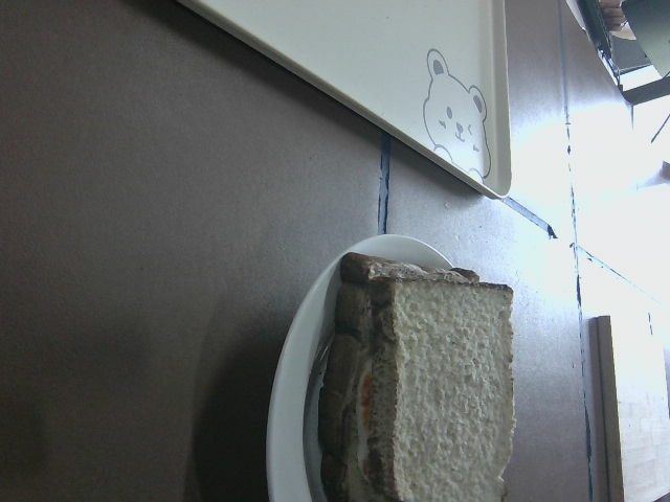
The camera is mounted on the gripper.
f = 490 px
Is point (551, 245) out past 30 cm from the camera?
=> Yes.
the depth at point (536, 278) in centimeters? Round it. Reply in plain English.
=> 50 cm.
Looking at this photo, is point (604, 452) or point (18, 98) farther from where the picture was taken? Reply in plain English.
=> Point (604, 452) is further.
What depth does the camera see point (330, 375) at in centimeters? Round it. Reply in plain English.
=> Roughly 22 cm.
Distance of point (158, 339) from the lens in centimeters? Round it. Reply in plain English.
=> Roughly 20 cm from the viewpoint.
